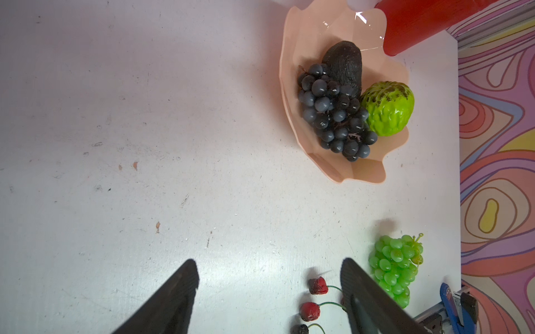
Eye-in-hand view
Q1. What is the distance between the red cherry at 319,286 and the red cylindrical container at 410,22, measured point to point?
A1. 444 mm

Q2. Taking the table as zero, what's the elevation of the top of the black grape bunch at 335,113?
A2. 74 mm

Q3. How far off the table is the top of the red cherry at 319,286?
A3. 22 mm

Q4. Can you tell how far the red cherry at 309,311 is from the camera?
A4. 265 mm

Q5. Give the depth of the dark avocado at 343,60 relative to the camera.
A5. 254 mm

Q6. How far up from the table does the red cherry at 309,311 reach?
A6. 21 mm

